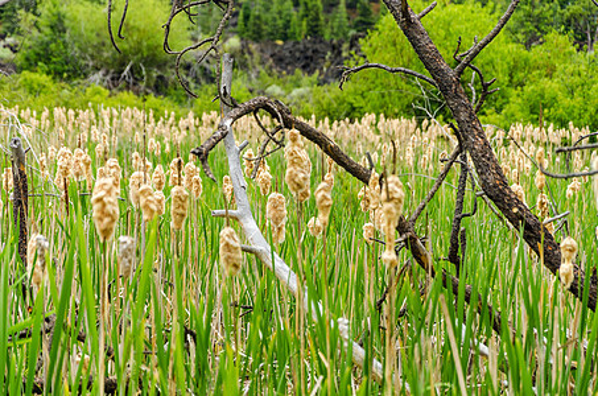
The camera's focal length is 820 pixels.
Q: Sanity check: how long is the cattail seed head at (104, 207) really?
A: It measures roughly 0.15 m.
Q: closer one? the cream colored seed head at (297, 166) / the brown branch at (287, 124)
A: It's the cream colored seed head.
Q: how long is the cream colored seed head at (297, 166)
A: close to 0.20 m
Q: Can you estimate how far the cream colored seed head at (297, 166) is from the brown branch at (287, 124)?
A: About 0.94 m.
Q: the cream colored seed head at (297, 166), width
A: Somewhere near 0.07 m.
